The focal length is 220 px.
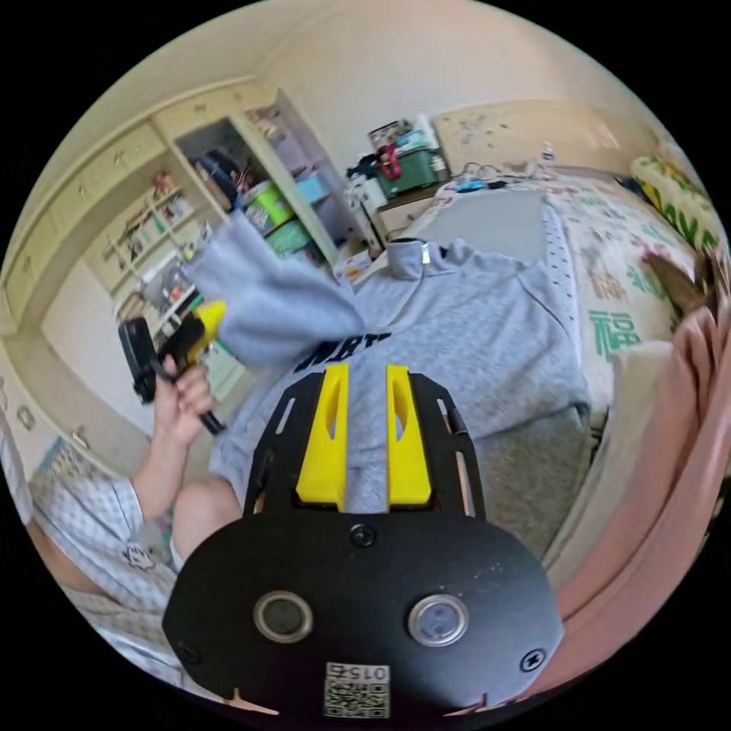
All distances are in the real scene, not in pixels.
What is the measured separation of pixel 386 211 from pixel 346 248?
154.6 cm

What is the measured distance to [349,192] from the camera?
83.80 inches

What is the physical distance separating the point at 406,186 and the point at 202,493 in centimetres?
315.3

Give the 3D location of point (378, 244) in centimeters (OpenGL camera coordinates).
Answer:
(12.4, 179.6, -271.1)

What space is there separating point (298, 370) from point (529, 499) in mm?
611

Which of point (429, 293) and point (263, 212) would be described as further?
point (263, 212)

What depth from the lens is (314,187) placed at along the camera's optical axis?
2.754 metres

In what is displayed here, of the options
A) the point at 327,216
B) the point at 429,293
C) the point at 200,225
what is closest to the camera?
the point at 429,293

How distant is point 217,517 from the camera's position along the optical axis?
434 mm

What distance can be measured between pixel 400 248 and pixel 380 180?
2.443 metres

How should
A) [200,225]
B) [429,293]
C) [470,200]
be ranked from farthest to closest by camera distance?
[200,225]
[470,200]
[429,293]

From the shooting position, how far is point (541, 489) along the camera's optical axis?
0.206 meters

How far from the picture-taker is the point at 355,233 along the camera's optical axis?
3.512 meters

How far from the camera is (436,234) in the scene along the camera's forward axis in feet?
3.038

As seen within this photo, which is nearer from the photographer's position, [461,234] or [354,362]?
[354,362]

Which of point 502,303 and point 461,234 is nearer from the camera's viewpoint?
point 502,303

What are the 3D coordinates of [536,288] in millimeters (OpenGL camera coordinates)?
(393, 199, -396)

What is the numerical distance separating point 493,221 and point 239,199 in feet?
10.496

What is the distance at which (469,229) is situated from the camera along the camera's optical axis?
0.809m

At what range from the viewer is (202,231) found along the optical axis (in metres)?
2.252

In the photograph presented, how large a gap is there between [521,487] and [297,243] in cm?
362.6

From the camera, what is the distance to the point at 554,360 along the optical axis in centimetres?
28.9

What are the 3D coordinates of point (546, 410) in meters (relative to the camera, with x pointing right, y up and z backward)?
(0.263, -0.054, -0.255)
